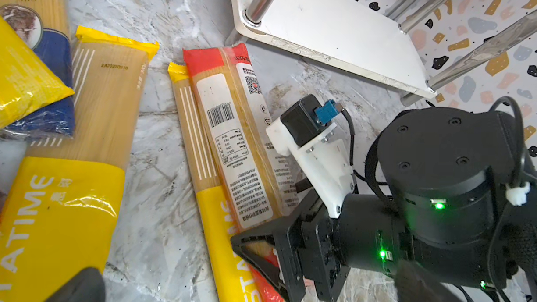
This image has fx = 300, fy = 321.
In the tool frame, the yellow PASTATIME bag at (245, 293) is offset from the fingertips by 4 millimetres to the left, 176 millimetres down and 116 millimetres forward.
In the photo, the red-ended bag at (232, 112) is found to the left of the gripper.
Along the tool axis, the red-ended bag at (232, 112) sits beyond the tool tip by 232 millimetres.
